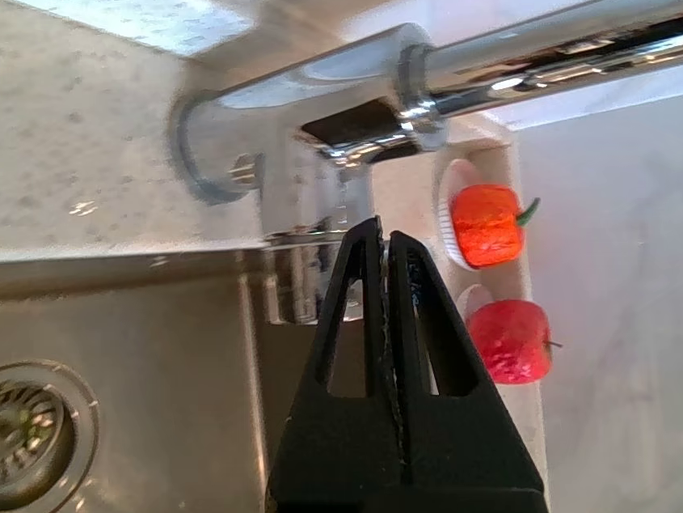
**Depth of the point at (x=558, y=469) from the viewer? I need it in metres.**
0.526m

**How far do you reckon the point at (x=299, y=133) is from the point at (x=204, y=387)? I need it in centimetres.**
36.0cm

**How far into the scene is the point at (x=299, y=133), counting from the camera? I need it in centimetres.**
21.0cm

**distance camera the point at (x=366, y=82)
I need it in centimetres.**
19.2cm

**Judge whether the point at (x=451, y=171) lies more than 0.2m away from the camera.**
Yes

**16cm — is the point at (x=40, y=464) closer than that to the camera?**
No

